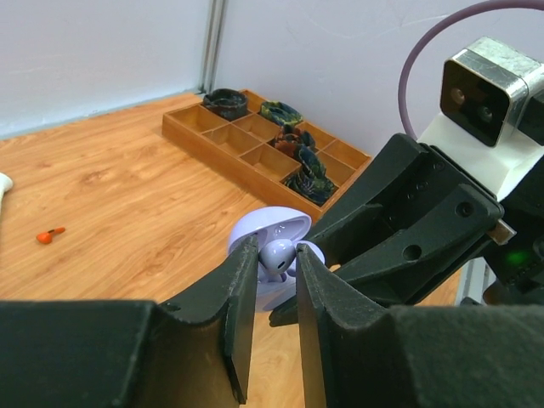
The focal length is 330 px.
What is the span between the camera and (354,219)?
0.190 meters

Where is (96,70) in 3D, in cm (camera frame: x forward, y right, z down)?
(61.7, -34.0, -25.5)

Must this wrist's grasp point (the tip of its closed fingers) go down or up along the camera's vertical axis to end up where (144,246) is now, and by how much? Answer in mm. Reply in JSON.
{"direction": "down", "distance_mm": 33}

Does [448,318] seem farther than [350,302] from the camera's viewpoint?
No

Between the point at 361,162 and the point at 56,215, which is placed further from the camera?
the point at 361,162

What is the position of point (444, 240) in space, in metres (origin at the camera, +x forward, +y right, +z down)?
(0.163, 0.082, 0.016)

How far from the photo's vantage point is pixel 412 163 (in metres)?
0.184

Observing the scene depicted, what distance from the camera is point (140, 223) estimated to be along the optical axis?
18.36 inches

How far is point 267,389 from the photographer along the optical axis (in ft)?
1.137

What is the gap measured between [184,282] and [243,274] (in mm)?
339

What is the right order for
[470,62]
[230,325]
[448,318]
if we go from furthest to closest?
[470,62] → [230,325] → [448,318]

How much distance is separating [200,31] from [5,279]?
656mm

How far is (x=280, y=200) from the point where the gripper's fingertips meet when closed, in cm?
40.7

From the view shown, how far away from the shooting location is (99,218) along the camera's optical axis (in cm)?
45.3

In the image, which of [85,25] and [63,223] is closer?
[63,223]

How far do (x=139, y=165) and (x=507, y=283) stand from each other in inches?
20.74

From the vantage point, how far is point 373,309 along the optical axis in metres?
0.076

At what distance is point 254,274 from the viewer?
0.133 m

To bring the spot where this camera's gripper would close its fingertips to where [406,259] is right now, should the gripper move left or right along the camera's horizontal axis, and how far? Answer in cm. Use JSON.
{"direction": "right", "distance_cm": 6.7}

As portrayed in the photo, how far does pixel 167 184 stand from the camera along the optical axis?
1.776 feet

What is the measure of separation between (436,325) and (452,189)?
16.7 cm

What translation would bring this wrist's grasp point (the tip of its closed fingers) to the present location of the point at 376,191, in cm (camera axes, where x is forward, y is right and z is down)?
(4.0, 5.7, -2.7)

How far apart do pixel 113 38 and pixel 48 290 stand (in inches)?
18.75

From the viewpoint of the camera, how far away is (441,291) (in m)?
0.533

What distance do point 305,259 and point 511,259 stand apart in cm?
22.5

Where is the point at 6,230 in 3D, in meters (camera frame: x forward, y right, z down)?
(0.399, -0.330, 0.029)

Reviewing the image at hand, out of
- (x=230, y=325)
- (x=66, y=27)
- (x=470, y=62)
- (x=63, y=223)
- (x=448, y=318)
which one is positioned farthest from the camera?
(x=66, y=27)
